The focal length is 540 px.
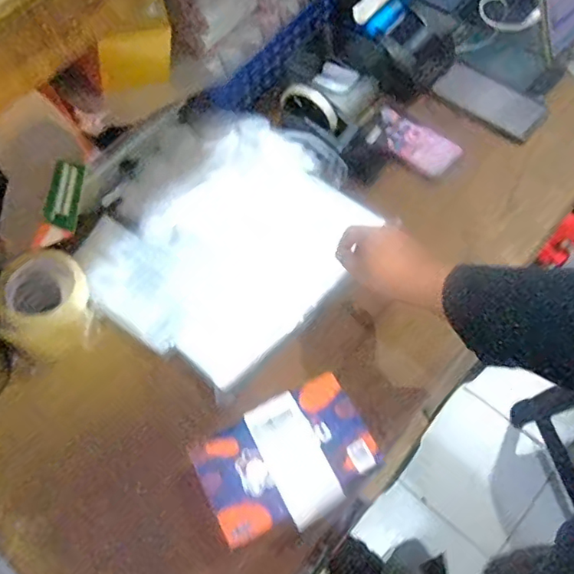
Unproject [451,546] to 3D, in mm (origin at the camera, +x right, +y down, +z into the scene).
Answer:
(383, 605, 1237)

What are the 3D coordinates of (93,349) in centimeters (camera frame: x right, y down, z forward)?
(-24.1, 7.9, 68.4)

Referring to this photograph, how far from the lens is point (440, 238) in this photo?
2.431 ft

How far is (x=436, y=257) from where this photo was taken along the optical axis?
0.733 metres

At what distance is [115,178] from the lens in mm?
757

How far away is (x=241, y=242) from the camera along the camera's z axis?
73.4 centimetres

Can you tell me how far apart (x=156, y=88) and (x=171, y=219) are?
17.0 centimetres

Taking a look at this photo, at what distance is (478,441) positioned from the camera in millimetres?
1359

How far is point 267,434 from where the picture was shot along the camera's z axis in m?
0.562

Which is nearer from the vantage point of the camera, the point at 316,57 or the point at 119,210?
the point at 119,210

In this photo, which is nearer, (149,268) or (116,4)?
(116,4)

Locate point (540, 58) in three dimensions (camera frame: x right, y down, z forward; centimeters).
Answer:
(39.0, -35.0, 83.1)

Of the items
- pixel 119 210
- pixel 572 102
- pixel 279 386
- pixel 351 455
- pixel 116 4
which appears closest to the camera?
pixel 116 4

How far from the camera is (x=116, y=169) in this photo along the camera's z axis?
0.761m

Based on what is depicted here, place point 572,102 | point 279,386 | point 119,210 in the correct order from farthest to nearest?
point 572,102, point 119,210, point 279,386

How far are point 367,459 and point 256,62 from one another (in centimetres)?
58.6

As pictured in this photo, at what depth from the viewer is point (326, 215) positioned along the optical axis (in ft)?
2.409

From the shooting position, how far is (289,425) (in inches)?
22.23

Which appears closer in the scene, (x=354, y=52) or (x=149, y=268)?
(x=149, y=268)

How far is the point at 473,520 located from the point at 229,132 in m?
1.066

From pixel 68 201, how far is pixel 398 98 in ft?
1.654

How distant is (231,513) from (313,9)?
0.708 meters

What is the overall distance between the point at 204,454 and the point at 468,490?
0.971m
